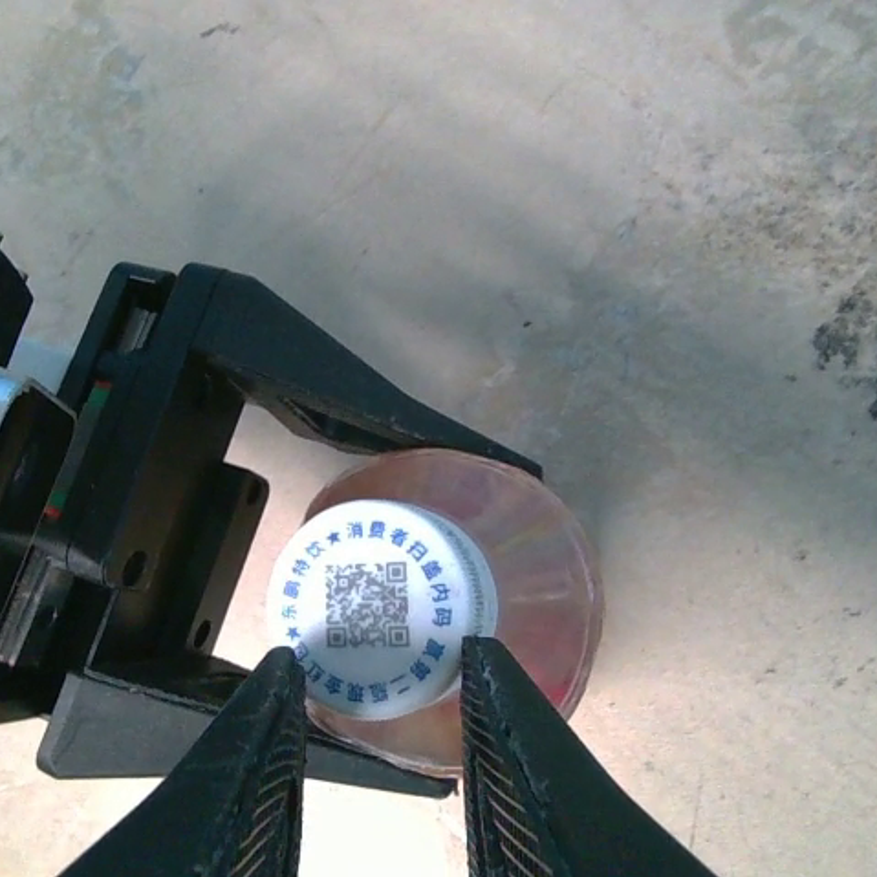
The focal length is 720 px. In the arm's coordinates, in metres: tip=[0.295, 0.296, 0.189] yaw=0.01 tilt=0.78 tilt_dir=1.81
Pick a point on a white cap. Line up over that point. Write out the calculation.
White cap: at (383, 614)
Going straight down, the gripper lands at: (384, 679)
Gap right in the picture ≈ 0.000 m
Gap up in the picture ≈ 0.008 m
Picture right, in the arm's axes = (cos(yaw), sin(yaw)) = (cos(0.01), sin(0.01)) = (1.000, 0.010)
Picture up, in the arm's axes = (-sin(yaw), cos(yaw)) = (-0.010, 1.000)
Move = gap right × picture right + gap up × picture up = 0.000 × (1.000, 0.010) + 0.008 × (-0.010, 1.000) = (0.000, 0.008) m
Target = tip + move = (0.295, 0.296) + (0.000, 0.008) = (0.295, 0.304) m
Length of the move = √(0.000² + 0.008²) = 0.008 m
Lined up already (within 0.02 m)? 0.008 < 0.02, so yes
